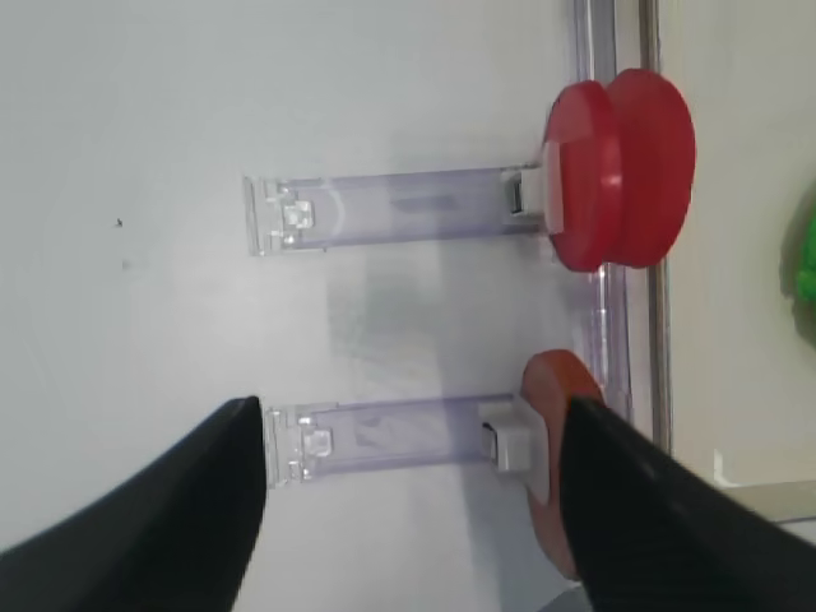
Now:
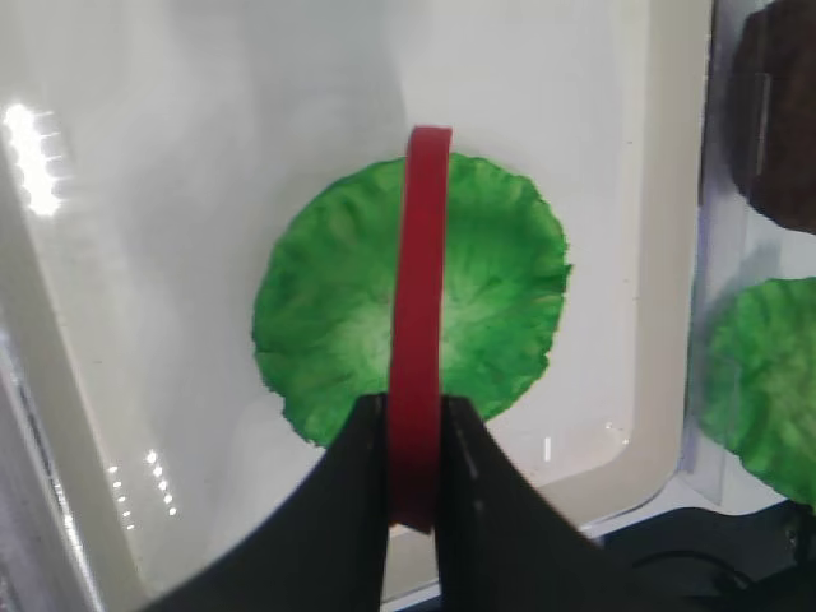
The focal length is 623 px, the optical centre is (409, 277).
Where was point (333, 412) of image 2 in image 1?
out of view
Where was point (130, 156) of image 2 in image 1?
[725, 134]
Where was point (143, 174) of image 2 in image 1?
[729, 146]
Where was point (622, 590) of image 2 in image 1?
on the gripper
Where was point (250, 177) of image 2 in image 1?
[792, 156]
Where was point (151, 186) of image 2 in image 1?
[732, 154]
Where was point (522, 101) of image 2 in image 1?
out of view
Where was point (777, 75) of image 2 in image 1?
out of view
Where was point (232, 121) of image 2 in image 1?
[788, 118]
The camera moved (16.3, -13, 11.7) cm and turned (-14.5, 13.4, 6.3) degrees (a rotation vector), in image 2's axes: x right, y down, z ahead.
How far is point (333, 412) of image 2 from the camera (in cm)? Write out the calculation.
Match in image 1: out of view, so can't triangulate
Depth by eye ≈ 23.3 cm
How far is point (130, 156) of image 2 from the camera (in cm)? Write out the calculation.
Match in image 1: (725, 134)
Lens distortion: small
Without the rotation = (725, 134) rotated by (14.5, -13.4, -6.3) degrees = (554, -53)
Shift in x = 554 - 130 = 424 px
Pixels from centre = 554 - 409 = 145 px
Depth = (focal length * move right - pixels from centre * move ahead) / shift = (623 * 16.3 - 145 * 11.7) / 424 = (10154.9 - 1696.5) / 424 = 8458.4 / 424 = 19.9 cm
